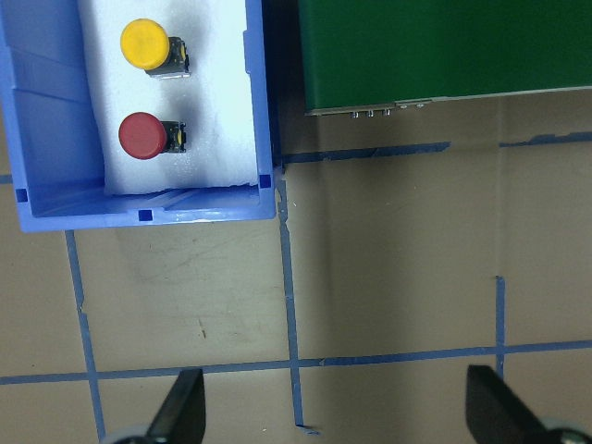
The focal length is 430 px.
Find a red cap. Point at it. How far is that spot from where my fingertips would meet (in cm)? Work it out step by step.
Where the fingertips would meet: at (331, 377), depth: about 16.0 cm
Red cap: at (142, 134), depth: about 35.1 cm
Forward = object depth - fingertip depth = 35.1 - 16.0 = 19.1 cm
Right of the fingertips: about -14.0 cm
Down from the fingertips: about -13.0 cm
Straight-line distance = sqrt(forward^2 + right^2 + down^2) = sqrt(19.1^2 + (-14.0)^2 + (-13.0)^2) = 27.0 cm
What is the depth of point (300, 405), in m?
0.516
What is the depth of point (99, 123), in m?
0.426
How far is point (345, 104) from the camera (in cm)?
38.3
